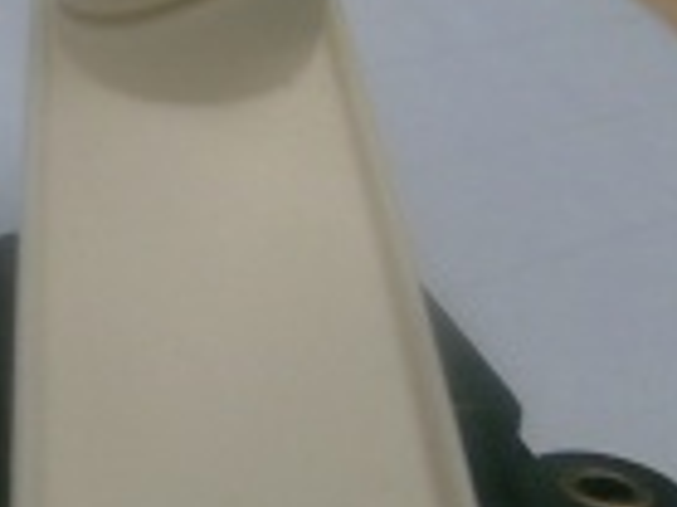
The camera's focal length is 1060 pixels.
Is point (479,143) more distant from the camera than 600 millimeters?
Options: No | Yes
No
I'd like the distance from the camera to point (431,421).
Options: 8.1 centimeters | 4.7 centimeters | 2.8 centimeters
8.1 centimeters
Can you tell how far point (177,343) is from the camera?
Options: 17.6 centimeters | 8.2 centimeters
8.2 centimeters
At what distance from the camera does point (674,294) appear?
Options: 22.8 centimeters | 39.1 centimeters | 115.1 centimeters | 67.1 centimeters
22.8 centimeters
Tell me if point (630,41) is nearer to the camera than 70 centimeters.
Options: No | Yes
Yes
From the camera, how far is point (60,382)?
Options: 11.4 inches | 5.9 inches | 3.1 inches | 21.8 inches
3.1 inches
